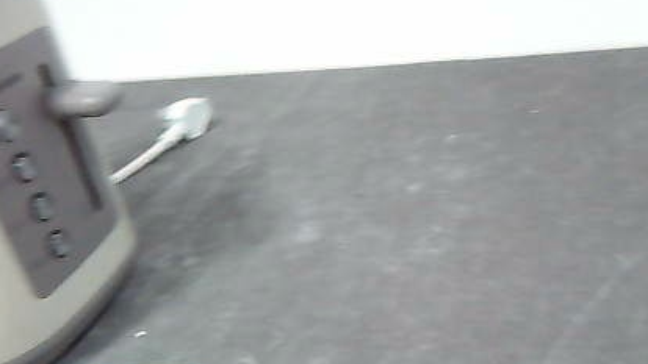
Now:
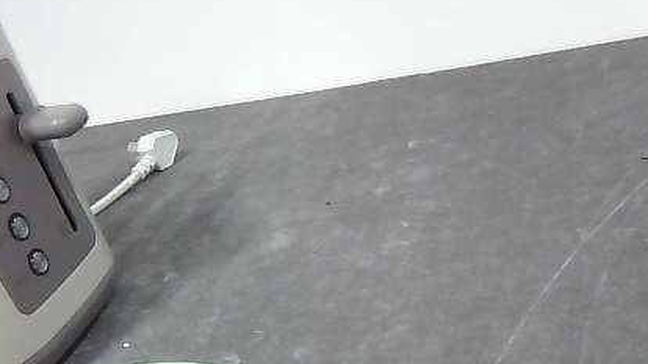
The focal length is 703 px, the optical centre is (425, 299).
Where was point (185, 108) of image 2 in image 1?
[218, 72]
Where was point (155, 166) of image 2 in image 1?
[184, 135]
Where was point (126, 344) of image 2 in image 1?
[140, 333]
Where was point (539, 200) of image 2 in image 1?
[578, 218]
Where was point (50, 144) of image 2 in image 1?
[81, 121]
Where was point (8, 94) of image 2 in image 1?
[42, 66]
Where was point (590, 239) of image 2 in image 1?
[630, 269]
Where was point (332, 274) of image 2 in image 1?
[357, 277]
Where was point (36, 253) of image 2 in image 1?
[57, 235]
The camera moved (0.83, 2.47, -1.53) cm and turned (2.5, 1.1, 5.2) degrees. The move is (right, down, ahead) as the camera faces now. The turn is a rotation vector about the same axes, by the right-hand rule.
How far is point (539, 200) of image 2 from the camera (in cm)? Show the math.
Same point in image 1: (578, 218)
Lens distortion: small
Corrected for the turn = (578, 218) rotated by (-2.5, -1.1, -5.2) degrees = (557, 236)
Shift in y = 236 - 200 = 36 px
Pixels from centre = 236 - 299 = -63 px
Depth = (focal length * move down - pixels from centre * move ahead) / shift = (703 * 2.47 - (-63) * (-1.53)) / 36 = (1736.41 - 96.39) / 36 = 1640.02 / 36 = 45.6 cm
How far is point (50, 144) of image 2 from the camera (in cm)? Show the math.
Same point in image 1: (81, 121)
Lens distortion: small
Corrected for the turn = (81, 121) rotated by (-2.5, -1.1, -5.2) degrees = (54, 184)
Shift in y = 184 - 144 = 40 px
Pixels from centre = 184 - 299 = -115 px
Depth = (focal length * move down - pixels from centre * move ahead) / shift = (703 * 2.47 - (-115) * (-1.53)) / 40 = (1736.41 - 175.95) / 40 = 1560.46 / 40 = 39.0 cm
